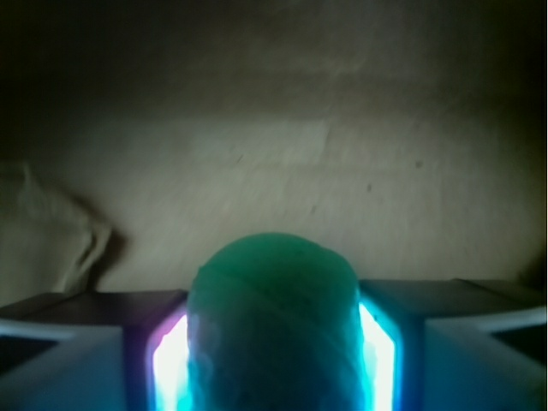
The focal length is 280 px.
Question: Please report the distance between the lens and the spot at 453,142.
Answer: The spot at 453,142 sits about 7.0 cm away.

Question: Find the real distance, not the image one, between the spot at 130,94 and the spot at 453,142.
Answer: ~8.2 cm

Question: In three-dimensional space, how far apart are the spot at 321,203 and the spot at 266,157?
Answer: It's about 1.8 cm.

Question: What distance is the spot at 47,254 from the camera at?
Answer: Looks like 7.0 cm.

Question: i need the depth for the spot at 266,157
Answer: I'd estimate 7.2 cm.

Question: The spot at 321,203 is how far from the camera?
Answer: The depth is 7.3 cm.

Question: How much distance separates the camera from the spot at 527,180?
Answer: I'd estimate 6.9 cm.

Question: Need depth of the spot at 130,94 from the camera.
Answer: Roughly 6.7 cm.

